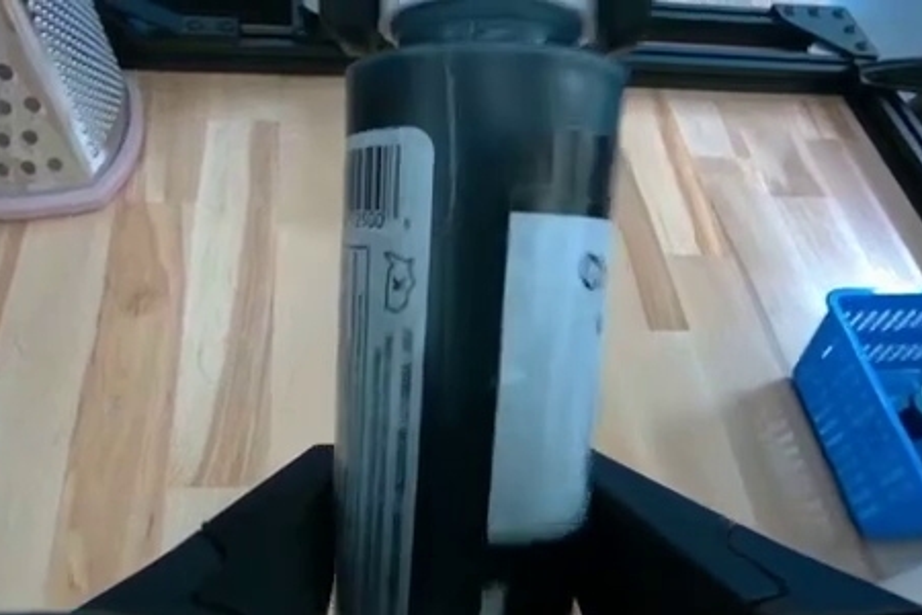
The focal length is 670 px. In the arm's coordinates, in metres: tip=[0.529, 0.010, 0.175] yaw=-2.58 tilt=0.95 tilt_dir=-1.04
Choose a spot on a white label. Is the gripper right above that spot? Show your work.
White label: at (556, 275)
Going straight down, the gripper lands at: (459, 480)
Offset right in the picture ≈ 0.006 m
Offset up in the picture ≈ 0.006 m
Picture right, in the arm's axes = (cos(yaw), sin(yaw)) = (cos(-2.58), sin(-2.58)) = (-0.846, -0.533)
Picture up, in the arm's axes = (-sin(yaw), cos(yaw)) = (0.533, -0.846)
Move = offset right × picture right + offset up × picture up = 0.006 × (-0.846, -0.533) + 0.006 × (0.533, -0.846) = (-0.002, -0.008) m
New position = tip + move = (0.529, 0.010) + (-0.002, -0.008) = (0.527, 0.002) m
Length of the move = √((-0.002)² + (-0.008)²) = 0.008 m
Lined up (within 0.02 m)? 0.008 < 0.02, so yes
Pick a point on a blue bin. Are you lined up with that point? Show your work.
Blue bin: at (894, 339)
Going straight down, the gripper lands at: (459, 480)
Offset right in the picture ≈ 0.243 m
Offset up in the picture ≈ 0.147 m
Picture right, in the arm's axes = (cos(yaw), sin(yaw)) = (cos(-2.58), sin(-2.58)) = (-0.846, -0.533)
Picture up, in the arm's axes = (-sin(yaw), cos(yaw)) = (0.533, -0.846)
Move = offset right × picture right + offset up × picture up = 0.243 × (-0.846, -0.533) + 0.147 × (0.533, -0.846) = (-0.127, -0.254) m
New position = tip + move = (0.529, 0.010) + (-0.127, -0.254) = (0.402, -0.244) m
Length of the move = √((-0.127)² + (-0.254)²) = 0.284 m
Lined up (within 0.02 m)? 0.284 ≥ 0.02, so no
